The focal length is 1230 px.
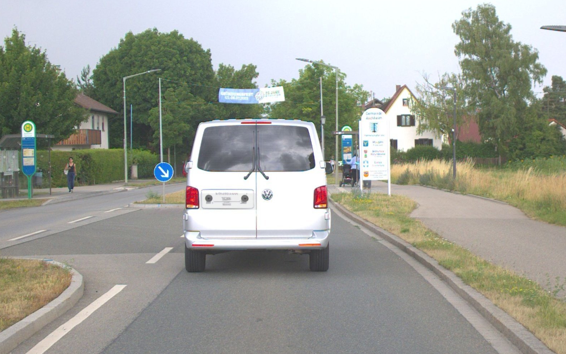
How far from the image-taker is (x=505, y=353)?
9498mm

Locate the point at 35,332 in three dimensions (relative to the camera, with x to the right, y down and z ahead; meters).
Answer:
(-2.05, 1.27, 10.20)

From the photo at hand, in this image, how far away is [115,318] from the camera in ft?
38.0

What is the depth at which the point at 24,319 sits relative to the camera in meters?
11.0

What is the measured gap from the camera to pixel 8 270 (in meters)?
15.7

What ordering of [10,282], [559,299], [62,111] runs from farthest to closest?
[62,111]
[10,282]
[559,299]

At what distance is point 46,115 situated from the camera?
174ft

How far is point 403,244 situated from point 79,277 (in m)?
8.04

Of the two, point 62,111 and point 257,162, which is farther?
point 62,111

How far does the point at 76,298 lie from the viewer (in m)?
12.3

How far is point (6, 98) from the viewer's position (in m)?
52.5

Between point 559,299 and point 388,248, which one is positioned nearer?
point 559,299

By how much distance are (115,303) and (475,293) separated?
12.2 ft

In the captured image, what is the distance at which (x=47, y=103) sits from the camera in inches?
2090

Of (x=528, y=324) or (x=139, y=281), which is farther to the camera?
(x=139, y=281)

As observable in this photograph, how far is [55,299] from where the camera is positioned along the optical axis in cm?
1214

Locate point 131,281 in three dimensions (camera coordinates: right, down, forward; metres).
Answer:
(-1.82, 1.25, 14.84)

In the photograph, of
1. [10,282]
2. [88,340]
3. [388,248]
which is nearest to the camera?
[88,340]

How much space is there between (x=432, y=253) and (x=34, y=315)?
8168 millimetres

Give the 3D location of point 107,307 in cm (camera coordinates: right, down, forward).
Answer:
(-177, 130, 1240)

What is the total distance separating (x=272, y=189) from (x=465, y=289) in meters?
2.75

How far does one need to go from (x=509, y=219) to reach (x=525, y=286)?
627 inches

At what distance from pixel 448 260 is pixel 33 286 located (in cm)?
570
